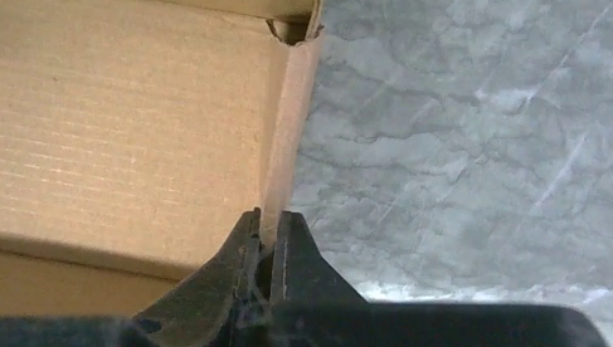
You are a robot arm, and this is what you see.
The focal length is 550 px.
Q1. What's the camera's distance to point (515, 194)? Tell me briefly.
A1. Looks like 170 millimetres.

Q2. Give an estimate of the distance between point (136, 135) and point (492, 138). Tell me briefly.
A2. Around 107 millimetres, point to point.

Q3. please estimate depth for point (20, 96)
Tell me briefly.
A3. 160 millimetres.

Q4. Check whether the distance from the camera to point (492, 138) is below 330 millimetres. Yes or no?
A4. yes

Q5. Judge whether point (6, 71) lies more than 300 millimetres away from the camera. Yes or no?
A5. no

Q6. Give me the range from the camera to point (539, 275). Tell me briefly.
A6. Roughly 178 millimetres.

